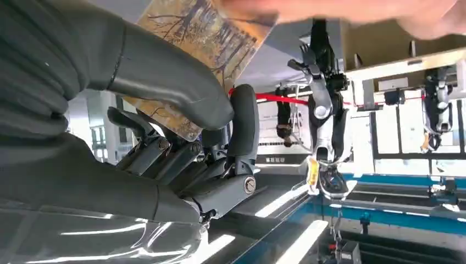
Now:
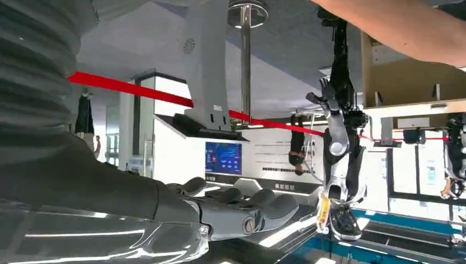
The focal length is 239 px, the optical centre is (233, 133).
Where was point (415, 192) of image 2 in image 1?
[397, 151]
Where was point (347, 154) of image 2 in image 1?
[331, 117]
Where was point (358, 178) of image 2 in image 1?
[342, 139]
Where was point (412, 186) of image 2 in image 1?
[395, 146]
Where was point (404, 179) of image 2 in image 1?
[387, 141]
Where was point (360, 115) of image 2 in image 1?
[341, 78]
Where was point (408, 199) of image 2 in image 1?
[391, 159]
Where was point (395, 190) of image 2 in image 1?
[380, 151]
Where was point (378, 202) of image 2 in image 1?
[365, 166]
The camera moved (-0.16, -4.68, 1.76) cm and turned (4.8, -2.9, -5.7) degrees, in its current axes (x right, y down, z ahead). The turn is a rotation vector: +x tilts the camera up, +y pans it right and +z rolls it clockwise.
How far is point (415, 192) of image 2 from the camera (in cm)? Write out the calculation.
Match in image 1: (397, 151)
Lens distortion: small
Corrected for the turn = (397, 151) rotated by (-4.8, 2.9, 5.7) degrees = (414, 190)
Shift in y = 190 - 192 = -2 px, too small to triangulate
Estimated depth ≈ 673.4 cm
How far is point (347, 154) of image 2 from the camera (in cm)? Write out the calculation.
Match in image 1: (331, 117)
Lens distortion: small
Corrected for the turn = (331, 117) rotated by (-4.8, 2.9, 5.7) degrees = (346, 148)
Shift in y = 148 - 154 = -6 px, too small to triangulate
Estimated depth ≈ 149.3 cm
